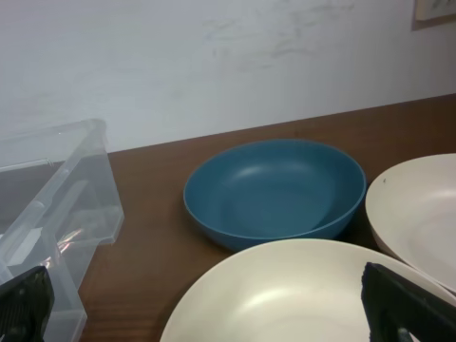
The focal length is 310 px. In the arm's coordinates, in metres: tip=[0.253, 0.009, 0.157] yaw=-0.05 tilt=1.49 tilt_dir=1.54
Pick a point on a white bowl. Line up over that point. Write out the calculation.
White bowl: at (279, 294)
Going straight down, the gripper lands: below the picture
Error right in the picture ≈ 0.038 m
Error up in the picture ≈ 0.115 m
Picture right, in the arm's axes = (cos(yaw), sin(yaw)) = (cos(-0.05), sin(-0.05)) = (0.999, -0.050)
Picture up, in the arm's axes = (-sin(yaw), cos(yaw)) = (0.050, 0.999)
Move = error right × picture right + error up × picture up = 0.038 × (0.999, -0.050) + 0.115 × (0.050, 0.999) = (0.044, 0.113) m
Goal = tip + move = (0.253, 0.009) + (0.044, 0.113) = (0.297, 0.122) m
Length of the move = √(0.044² + 0.113²) = 0.121 m
Lined up to begin with (within 0.02 m)? 0.121 ≥ 0.02, so no
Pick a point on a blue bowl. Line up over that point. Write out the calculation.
Blue bowl: at (276, 190)
Going straight down, the gripper lands: below the picture
Error right in the picture ≈ 0.069 m
Error up in the picture ≈ 0.282 m
Picture right, in the arm's axes = (cos(yaw), sin(yaw)) = (cos(-0.05), sin(-0.05)) = (0.999, -0.050)
Picture up, in the arm's axes = (-sin(yaw), cos(yaw)) = (0.050, 0.999)
Move = error right × picture right + error up × picture up = 0.069 × (0.999, -0.050) + 0.282 × (0.050, 0.999) = (0.083, 0.278) m
Goal = tip + move = (0.253, 0.009) + (0.083, 0.278) = (0.336, 0.287) m
Length of the move = √(0.083² + 0.278²) = 0.290 m
Lined up to begin with (within 0.02 m)? 0.290 ≥ 0.02, so no
